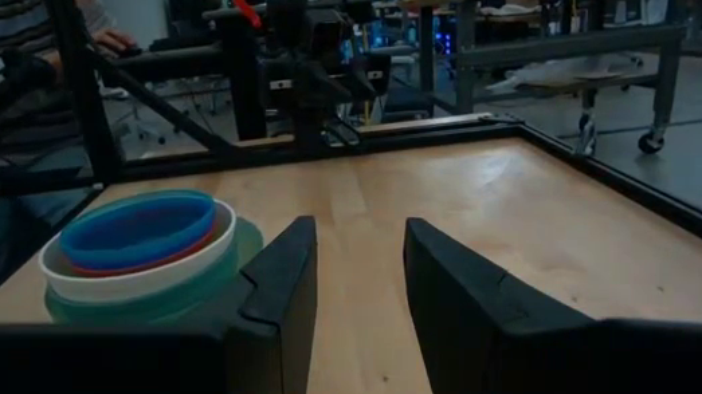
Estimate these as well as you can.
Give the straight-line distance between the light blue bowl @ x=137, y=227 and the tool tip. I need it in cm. 31.3
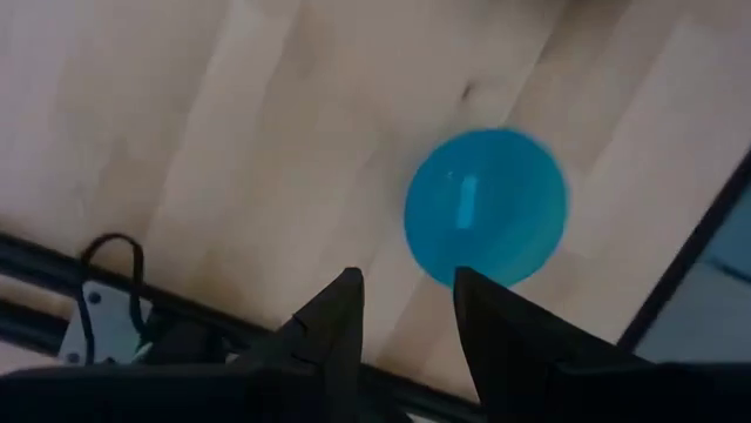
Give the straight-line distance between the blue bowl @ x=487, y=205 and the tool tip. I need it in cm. 21.0
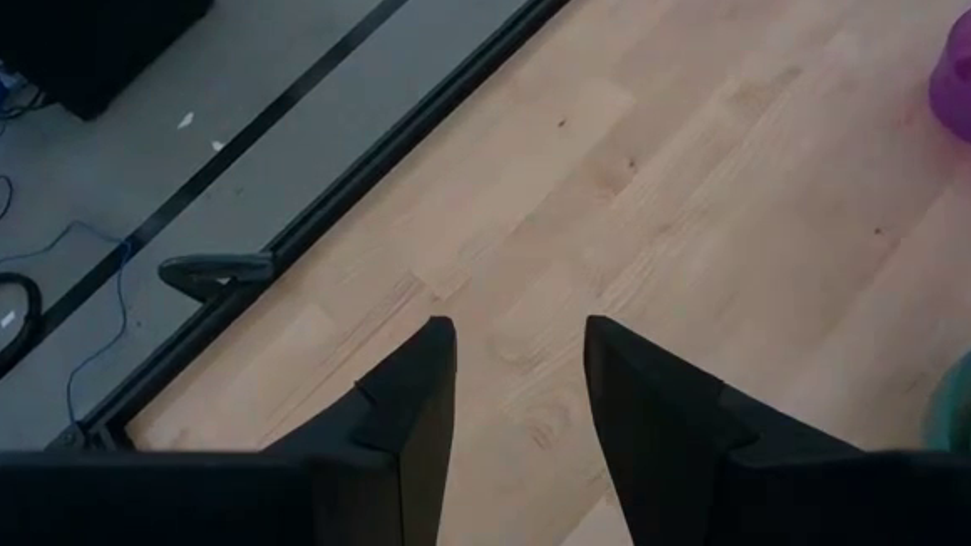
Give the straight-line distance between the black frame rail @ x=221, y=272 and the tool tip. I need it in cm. 39.7
